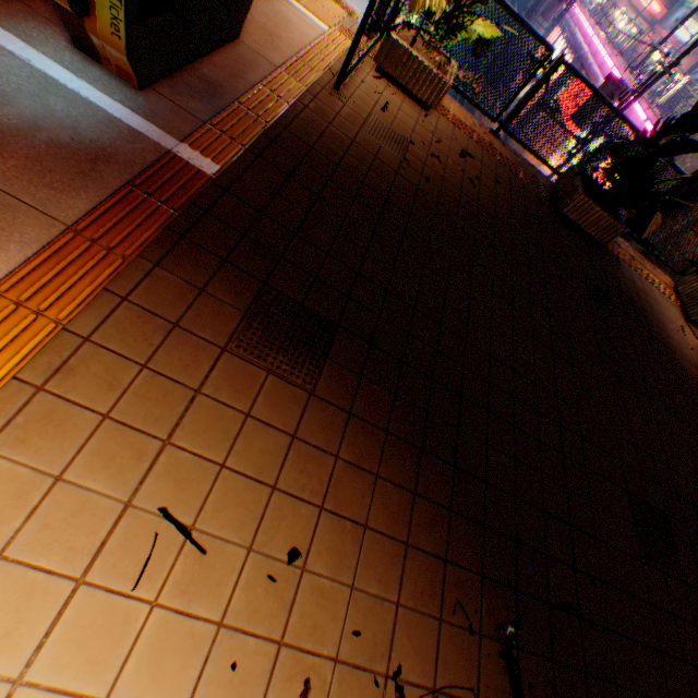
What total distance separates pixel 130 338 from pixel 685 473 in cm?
556

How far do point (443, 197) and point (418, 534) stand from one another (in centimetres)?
364

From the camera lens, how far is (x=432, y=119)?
508 cm

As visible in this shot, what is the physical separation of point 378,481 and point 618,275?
20.0 ft

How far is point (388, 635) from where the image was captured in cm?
177

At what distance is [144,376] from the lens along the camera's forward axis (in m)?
1.77

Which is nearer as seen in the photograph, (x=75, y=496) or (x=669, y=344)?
(x=75, y=496)

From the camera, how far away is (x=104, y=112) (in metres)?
2.38

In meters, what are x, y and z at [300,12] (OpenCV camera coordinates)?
(-0.64, -4.42, 4.59)

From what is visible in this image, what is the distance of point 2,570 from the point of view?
1266mm

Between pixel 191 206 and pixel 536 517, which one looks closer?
pixel 191 206

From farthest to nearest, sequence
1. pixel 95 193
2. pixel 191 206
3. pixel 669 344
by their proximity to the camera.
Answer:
pixel 669 344 > pixel 191 206 > pixel 95 193

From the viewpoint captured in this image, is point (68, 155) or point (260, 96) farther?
point (260, 96)

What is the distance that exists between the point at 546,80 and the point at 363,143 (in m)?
3.84

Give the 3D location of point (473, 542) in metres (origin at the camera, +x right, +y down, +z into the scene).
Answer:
(0.80, 1.24, 2.24)

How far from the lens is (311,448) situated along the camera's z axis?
2014 millimetres

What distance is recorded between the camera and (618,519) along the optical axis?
3.03m

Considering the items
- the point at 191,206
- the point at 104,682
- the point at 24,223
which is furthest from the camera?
the point at 191,206

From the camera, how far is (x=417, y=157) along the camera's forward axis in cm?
430

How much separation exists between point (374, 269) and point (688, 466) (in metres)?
4.37

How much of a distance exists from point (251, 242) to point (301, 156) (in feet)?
4.18

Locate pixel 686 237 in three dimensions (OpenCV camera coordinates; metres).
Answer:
(7.05, -2.34, 7.29)

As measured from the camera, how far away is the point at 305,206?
2928 millimetres
